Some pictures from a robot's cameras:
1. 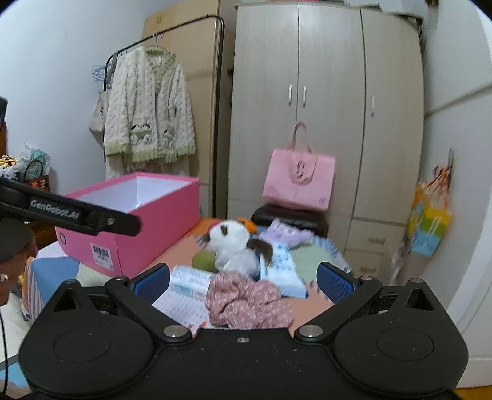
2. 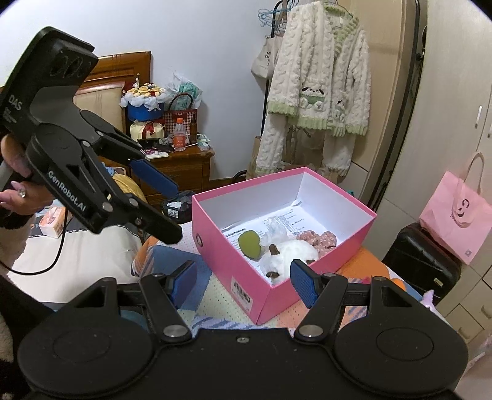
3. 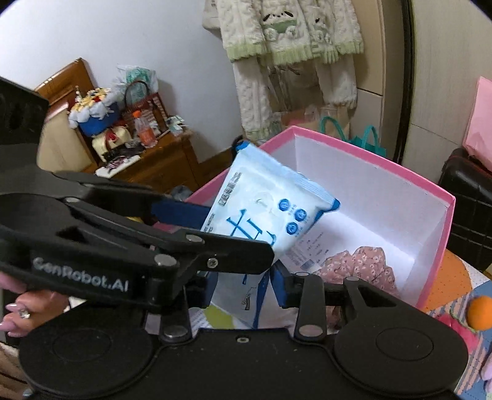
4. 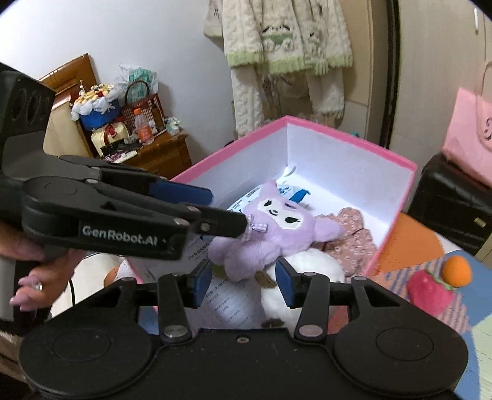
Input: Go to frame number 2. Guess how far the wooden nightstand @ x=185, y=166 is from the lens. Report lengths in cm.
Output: 114.7 centimeters
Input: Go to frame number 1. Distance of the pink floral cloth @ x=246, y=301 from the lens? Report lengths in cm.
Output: 25.9 centimeters
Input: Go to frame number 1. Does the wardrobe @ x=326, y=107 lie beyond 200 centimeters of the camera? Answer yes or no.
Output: no
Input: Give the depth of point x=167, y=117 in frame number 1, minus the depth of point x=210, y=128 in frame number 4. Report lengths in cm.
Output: -26.4 centimeters
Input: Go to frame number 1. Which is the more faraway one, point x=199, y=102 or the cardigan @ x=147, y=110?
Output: point x=199, y=102
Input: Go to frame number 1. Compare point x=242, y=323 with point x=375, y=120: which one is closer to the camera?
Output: point x=242, y=323
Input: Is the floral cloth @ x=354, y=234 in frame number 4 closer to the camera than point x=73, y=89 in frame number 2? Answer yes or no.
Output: no
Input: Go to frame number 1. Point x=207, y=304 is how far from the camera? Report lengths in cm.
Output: 25.2 centimeters
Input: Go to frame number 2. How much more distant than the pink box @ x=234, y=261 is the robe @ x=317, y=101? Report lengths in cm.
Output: 59.1 centimeters
